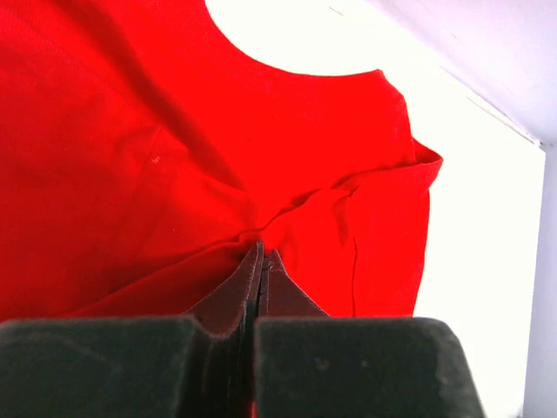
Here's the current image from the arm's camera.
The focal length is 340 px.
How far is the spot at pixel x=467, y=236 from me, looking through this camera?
31.4 cm.
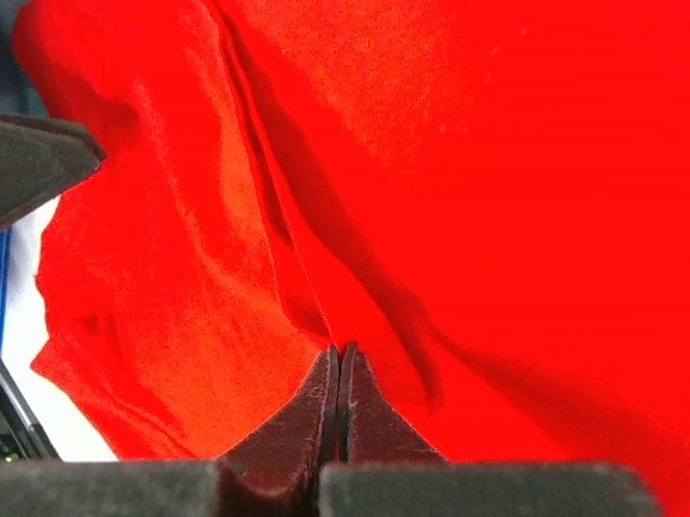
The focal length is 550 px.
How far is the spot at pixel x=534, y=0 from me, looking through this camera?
12.9 cm.
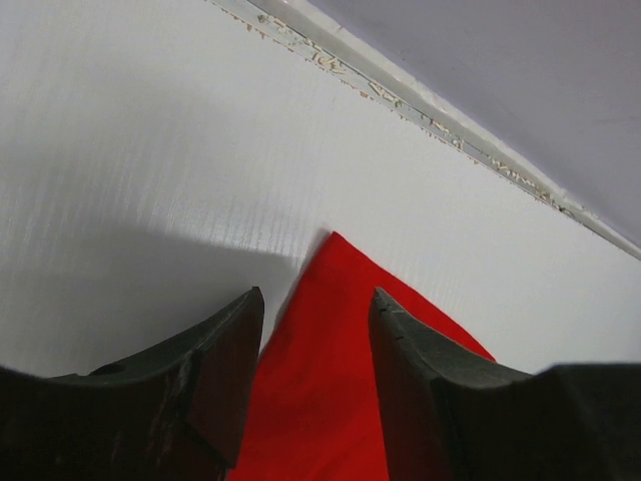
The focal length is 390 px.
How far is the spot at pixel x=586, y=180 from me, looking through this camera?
27.3 cm.
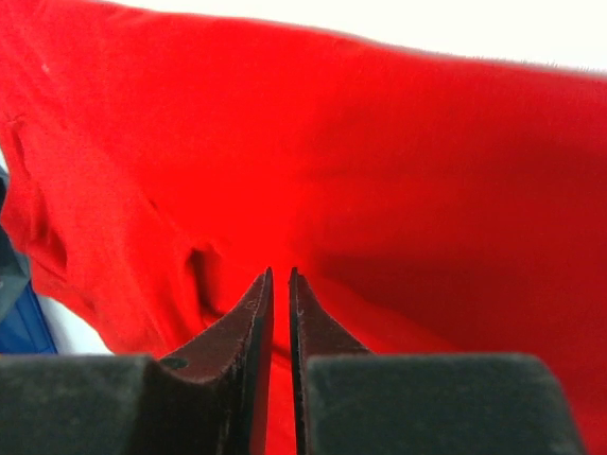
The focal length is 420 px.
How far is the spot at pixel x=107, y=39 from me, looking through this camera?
17.6 cm.
